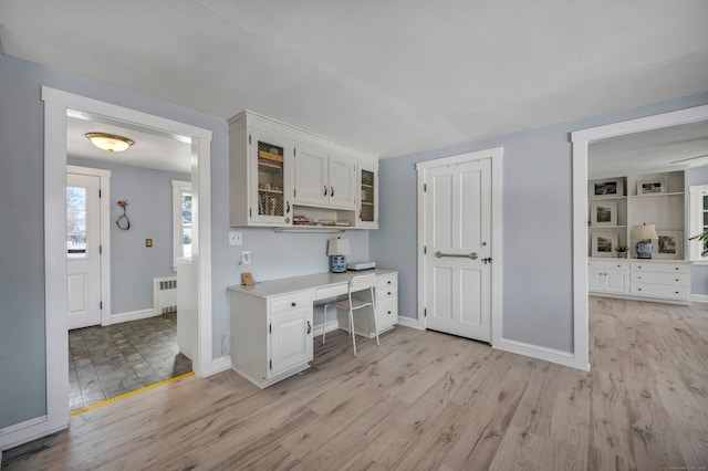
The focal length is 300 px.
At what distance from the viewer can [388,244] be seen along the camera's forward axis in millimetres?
4184

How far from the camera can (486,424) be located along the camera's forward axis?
1986 mm

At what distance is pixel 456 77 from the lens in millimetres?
2062

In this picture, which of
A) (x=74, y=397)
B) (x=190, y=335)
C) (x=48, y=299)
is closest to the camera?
(x=48, y=299)

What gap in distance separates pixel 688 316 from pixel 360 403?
530 centimetres

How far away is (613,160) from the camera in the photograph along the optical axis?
446cm

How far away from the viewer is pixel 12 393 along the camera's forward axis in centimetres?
179

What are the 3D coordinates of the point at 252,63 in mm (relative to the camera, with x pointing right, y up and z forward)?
(-636, 1081, 1854)

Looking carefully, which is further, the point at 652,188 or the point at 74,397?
the point at 652,188

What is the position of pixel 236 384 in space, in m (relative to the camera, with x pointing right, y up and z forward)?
(-1.00, -1.26, 2.50)

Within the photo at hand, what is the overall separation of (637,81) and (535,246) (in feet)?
4.98

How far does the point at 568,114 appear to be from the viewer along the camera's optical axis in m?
2.66

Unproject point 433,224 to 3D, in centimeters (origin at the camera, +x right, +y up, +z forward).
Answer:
(100, 13, 372)

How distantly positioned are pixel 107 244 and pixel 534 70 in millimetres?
5297

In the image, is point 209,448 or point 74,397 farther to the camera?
point 74,397

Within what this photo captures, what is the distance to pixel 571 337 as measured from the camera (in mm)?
2812

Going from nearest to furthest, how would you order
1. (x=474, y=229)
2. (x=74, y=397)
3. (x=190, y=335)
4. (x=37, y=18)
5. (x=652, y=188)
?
(x=37, y=18) → (x=74, y=397) → (x=190, y=335) → (x=474, y=229) → (x=652, y=188)

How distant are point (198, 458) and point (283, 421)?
52 centimetres

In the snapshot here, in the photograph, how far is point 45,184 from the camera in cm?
188

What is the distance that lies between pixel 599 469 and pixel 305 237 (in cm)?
301

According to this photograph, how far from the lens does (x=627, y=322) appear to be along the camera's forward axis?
163 inches

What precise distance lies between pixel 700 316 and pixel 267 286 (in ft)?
20.1

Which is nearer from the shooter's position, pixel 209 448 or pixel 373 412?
pixel 209 448
